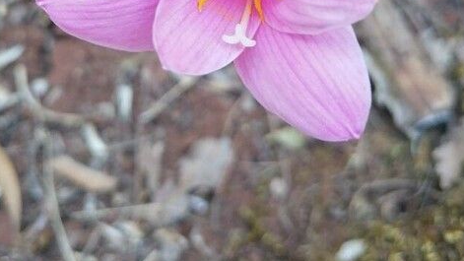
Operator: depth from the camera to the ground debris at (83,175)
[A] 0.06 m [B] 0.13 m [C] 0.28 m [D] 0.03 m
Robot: C
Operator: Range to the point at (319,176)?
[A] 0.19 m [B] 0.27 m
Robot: B
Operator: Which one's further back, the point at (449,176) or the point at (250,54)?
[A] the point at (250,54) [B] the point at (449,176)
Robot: B
